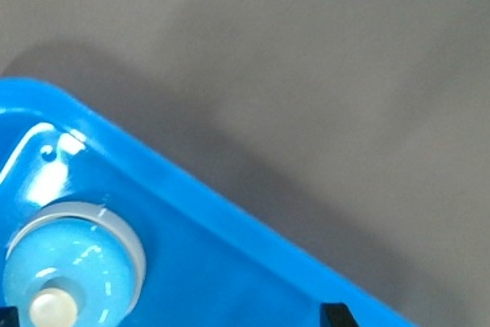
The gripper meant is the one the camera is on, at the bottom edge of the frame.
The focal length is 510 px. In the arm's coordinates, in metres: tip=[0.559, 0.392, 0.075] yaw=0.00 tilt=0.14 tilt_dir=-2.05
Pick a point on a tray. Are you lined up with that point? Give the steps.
Tray: pixel (214, 207)
Where the gripper would land: (189, 215)
Gap right in the picture ≈ 0.013 m
Gap up in the picture ≈ 0.017 m
Picture right, in the arm's axes = (cos(yaw), sin(yaw)) = (cos(0.00), sin(0.00)) = (1.000, 0.000)
Picture up, in the arm's axes = (-sin(yaw), cos(yaw)) = (0.000, 1.000)
Move = gap right × picture right + gap up × picture up = 0.013 × (1.000, 0.000) + 0.017 × (0.000, 1.000) = (0.013, 0.017) m
New position = tip + move = (0.559, 0.392) + (0.013, 0.017) = (0.572, 0.409) m
Length of the move = √(0.013² + 0.017²) = 0.021 m
Lined up (within 0.02 m)? 0.021 ≥ 0.02, so no
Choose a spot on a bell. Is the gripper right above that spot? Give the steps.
Bell: pixel (71, 277)
Where the gripper would land: (189, 215)
Gap right in the picture ≈ -0.046 m
Gap up in the picture ≈ -0.013 m
Picture right, in the arm's axes = (cos(yaw), sin(yaw)) = (cos(0.00), sin(0.00)) = (1.000, 0.000)
Picture up, in the arm's axes = (-sin(yaw), cos(yaw)) = (0.000, 1.000)
Move = gap right × picture right + gap up × picture up = -0.046 × (1.000, 0.000) + (-0.013) × (0.000, 1.000) = (-0.046, -0.013) m
New position = tip + move = (0.559, 0.392) + (-0.046, -0.013) = (0.513, 0.379) m
Length of the move = √((-0.046)² + (-0.013)²) = 0.048 m
Lined up (within 0.02 m)? 0.048 ≥ 0.02, so no
